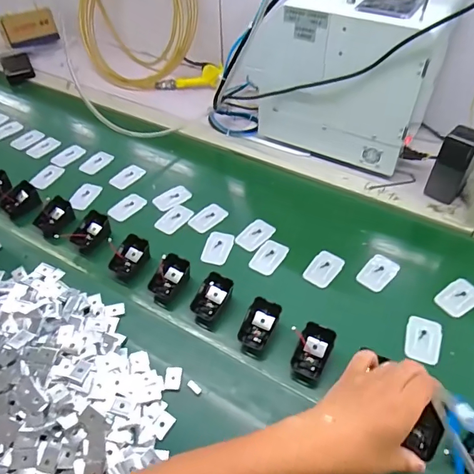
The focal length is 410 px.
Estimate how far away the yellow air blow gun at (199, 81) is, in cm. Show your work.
Endpoints: (157, 82), (219, 79)
Actual span: about 15.7 cm
Apparent span = sqrt((219 - 157)^2 + (82 - 79)^2) = 62 px
Distance from the camera = focal length * actual span / apparent span = 410 * 15.7 / 62 = 103.8 cm
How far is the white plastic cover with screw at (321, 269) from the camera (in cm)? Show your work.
Endpoints: (334, 254), (312, 284)
Actual span: about 6.0 cm
Apparent span = sqrt((334 - 312)^2 + (284 - 254)^2) = 37 px
Distance from the camera = focal length * actual span / apparent span = 410 * 6.0 / 37 = 66.5 cm
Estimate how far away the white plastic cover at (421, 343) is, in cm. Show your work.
Endpoints: (423, 318), (423, 363)
Actual span: about 6.4 cm
Apparent span = 363 - 318 = 45 px
Distance from the camera = focal length * actual span / apparent span = 410 * 6.4 / 45 = 58.3 cm
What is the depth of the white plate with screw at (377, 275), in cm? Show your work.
Endpoints: (389, 259), (366, 288)
Actual span: about 5.9 cm
Apparent span = sqrt((389 - 366)^2 + (288 - 259)^2) = 37 px
Distance from the camera = focal length * actual span / apparent span = 410 * 5.9 / 37 = 65.4 cm
